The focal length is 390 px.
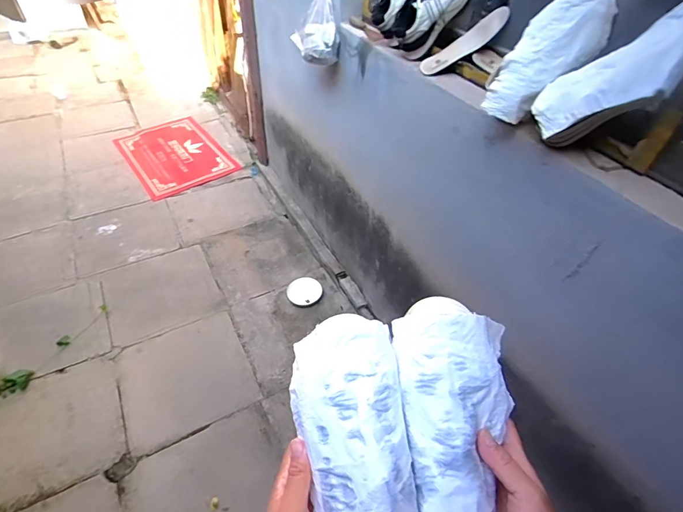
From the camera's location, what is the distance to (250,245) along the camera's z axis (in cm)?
224.6

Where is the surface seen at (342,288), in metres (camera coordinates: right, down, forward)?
(0.006, 0.165, 1.955)

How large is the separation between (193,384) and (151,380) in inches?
7.28

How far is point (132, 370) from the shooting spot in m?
1.690

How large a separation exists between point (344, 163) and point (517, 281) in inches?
36.48

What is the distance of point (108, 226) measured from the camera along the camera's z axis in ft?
7.479

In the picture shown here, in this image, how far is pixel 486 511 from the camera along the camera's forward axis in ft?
1.131

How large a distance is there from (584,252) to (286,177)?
1.898m

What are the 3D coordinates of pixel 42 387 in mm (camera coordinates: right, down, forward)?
(-1239, 545, 1607)

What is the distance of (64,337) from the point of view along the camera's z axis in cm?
175.6

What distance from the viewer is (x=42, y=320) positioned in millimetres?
1800

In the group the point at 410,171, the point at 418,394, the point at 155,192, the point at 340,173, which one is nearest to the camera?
the point at 418,394

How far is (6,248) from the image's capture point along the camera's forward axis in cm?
221.8

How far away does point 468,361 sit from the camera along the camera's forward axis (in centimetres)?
36.7

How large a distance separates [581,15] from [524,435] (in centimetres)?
101.1

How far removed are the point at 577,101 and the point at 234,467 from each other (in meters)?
1.494

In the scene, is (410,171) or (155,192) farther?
(155,192)

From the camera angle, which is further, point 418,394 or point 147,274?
point 147,274

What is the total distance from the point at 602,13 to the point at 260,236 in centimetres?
187.9

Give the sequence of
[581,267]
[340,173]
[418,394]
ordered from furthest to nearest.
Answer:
[340,173] → [581,267] → [418,394]

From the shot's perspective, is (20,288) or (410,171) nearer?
(410,171)

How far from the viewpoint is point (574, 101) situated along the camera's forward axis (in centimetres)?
68.4

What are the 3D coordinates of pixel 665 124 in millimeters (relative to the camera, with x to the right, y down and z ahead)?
(557, -225, 666)
